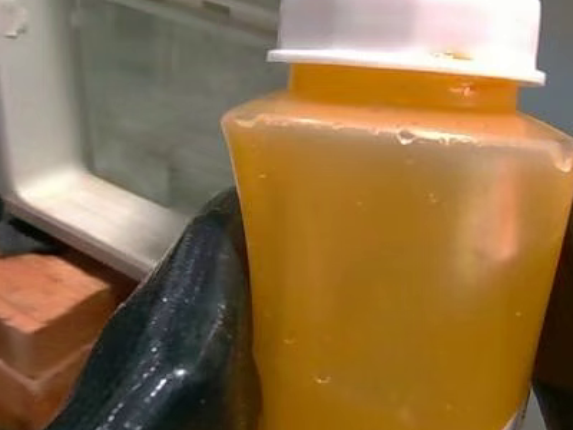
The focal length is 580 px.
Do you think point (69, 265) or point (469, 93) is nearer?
point (469, 93)

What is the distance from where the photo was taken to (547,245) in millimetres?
66

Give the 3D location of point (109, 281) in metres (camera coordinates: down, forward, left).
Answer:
(0.067, 0.635, 0.180)

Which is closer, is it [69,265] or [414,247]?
[414,247]

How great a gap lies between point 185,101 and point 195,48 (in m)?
0.06

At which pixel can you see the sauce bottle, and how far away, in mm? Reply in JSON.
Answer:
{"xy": [398, 298], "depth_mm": 66}

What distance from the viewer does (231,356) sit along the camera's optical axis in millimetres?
63

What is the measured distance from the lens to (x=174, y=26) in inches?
21.35

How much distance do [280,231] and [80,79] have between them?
2.088 feet

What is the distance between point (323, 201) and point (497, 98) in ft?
0.08

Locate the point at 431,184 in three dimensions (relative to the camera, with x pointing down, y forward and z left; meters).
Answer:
(-0.003, 0.061, -0.015)

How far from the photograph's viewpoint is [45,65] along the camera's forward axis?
2.026 feet

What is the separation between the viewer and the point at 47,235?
67.7 cm

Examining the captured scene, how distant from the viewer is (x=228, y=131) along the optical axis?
0.07 meters

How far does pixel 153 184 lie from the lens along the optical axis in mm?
656

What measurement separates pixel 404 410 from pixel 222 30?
47.9 centimetres

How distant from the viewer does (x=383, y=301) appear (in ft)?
0.22
